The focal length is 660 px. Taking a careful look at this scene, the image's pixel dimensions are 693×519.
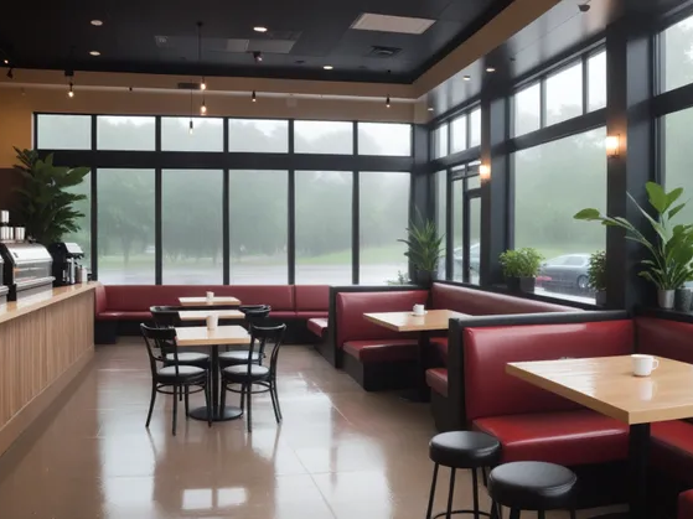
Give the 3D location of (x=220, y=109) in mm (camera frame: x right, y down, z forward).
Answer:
(-1839, -2184, 9589)

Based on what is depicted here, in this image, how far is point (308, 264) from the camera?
1018 centimetres

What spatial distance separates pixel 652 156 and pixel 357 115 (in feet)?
18.0

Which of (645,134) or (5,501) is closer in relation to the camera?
(5,501)

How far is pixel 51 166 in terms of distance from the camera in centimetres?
867

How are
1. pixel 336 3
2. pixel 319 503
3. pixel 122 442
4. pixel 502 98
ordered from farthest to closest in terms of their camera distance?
pixel 502 98 > pixel 336 3 > pixel 122 442 > pixel 319 503

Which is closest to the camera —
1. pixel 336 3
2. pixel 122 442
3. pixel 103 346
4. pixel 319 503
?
pixel 319 503

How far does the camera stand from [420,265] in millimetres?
8570

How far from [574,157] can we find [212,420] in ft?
13.7

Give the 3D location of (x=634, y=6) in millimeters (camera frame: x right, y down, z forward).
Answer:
(2157, -1896, 4884)

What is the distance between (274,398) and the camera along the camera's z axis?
5387 millimetres

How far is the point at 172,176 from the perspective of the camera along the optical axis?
9.79m

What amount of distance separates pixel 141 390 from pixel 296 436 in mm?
2202

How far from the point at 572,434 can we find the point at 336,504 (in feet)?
4.49

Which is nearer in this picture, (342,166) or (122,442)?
(122,442)

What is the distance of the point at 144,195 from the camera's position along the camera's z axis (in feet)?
32.0

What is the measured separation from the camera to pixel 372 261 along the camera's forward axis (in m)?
10.3

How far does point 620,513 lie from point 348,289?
4.37 meters

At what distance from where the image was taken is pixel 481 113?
7.80 m

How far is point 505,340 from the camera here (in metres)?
4.23

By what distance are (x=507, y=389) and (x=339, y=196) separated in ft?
21.1

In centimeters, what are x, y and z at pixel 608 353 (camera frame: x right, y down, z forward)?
(185, 67, 462)
